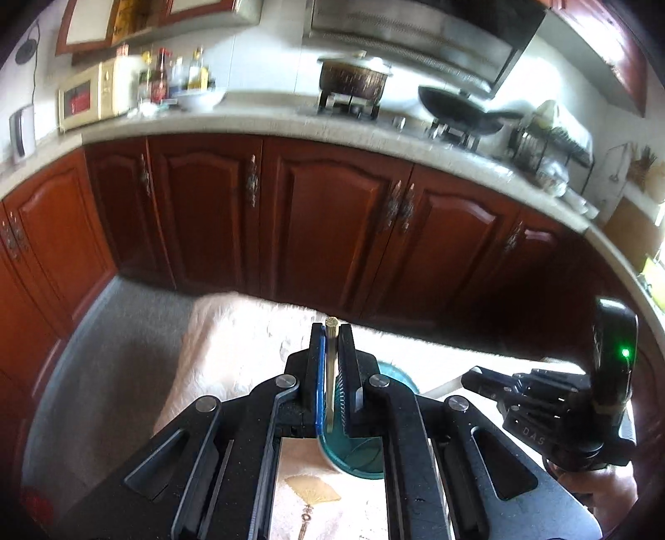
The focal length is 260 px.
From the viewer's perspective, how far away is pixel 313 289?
3.004 ft

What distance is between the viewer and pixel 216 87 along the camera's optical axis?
2.938 feet

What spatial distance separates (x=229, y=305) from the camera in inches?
15.07

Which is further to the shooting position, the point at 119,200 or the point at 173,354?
the point at 173,354

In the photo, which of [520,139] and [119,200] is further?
[520,139]

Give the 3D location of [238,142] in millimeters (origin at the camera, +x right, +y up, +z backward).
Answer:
(-238, 342, -586)

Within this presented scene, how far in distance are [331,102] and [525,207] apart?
0.729 meters

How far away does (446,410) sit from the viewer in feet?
0.216

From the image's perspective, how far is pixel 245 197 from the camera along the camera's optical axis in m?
0.696

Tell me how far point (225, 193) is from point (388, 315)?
2.396 feet

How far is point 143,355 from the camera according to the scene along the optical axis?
31.31 inches

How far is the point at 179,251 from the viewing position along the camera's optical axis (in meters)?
0.847

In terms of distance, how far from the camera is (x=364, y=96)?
2.095 ft

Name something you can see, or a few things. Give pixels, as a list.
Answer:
- chopstick [331, 366]

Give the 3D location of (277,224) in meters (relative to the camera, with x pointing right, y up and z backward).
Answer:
(-0.153, 0.141, -0.753)

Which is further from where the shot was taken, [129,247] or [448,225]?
[129,247]

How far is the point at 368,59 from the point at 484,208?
1.879ft

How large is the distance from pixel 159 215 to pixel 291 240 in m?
0.496
